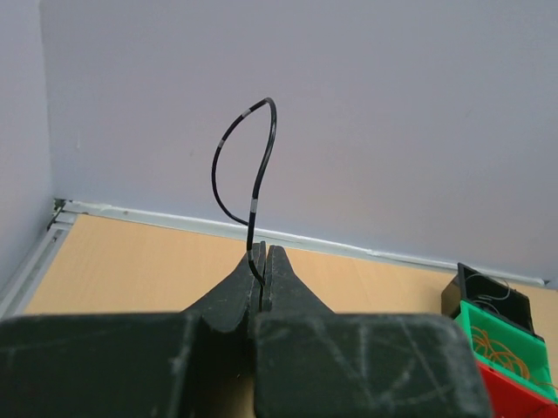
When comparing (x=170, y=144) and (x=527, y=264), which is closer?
(x=170, y=144)

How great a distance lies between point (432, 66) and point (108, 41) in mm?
475

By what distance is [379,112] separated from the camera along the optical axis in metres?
0.564

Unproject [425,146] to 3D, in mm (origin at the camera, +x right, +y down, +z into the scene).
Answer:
(260, -122, 615)

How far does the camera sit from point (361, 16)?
1.550 feet

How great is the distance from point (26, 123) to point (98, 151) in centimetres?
11.3

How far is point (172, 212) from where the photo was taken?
0.635 m

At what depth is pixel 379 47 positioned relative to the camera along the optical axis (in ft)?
1.644

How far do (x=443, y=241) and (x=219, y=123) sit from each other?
56.0cm

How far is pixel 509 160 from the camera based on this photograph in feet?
2.148

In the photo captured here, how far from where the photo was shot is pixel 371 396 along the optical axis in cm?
2.9

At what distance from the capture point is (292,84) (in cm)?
51.9

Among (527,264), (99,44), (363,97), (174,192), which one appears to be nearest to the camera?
(99,44)

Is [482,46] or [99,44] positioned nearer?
[99,44]

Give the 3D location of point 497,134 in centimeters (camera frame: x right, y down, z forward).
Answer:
(39.4, -14.5, 61.6)

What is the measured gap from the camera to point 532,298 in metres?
0.803

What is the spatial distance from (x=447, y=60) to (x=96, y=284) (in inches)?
24.18

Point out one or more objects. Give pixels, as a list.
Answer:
- thin dark cable (254, 187)
